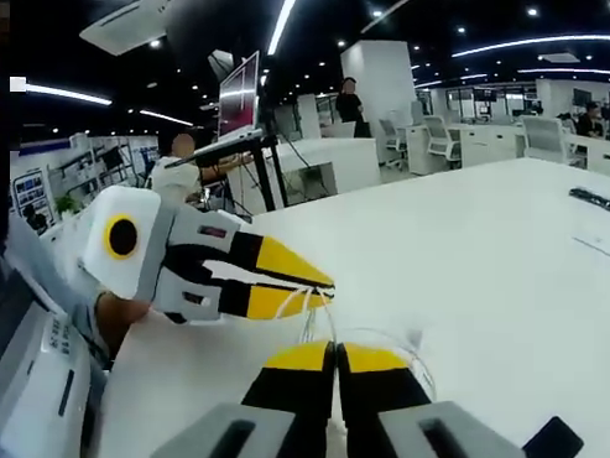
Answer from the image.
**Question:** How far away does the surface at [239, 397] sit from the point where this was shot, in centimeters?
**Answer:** 17

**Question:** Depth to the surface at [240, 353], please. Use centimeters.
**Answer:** 21

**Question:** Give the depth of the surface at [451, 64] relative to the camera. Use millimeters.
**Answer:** 4467

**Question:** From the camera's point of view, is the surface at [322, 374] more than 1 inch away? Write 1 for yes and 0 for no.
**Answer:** 1

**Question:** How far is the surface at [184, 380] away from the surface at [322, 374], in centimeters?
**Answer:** 17

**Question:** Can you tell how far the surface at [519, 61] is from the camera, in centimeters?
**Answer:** 327

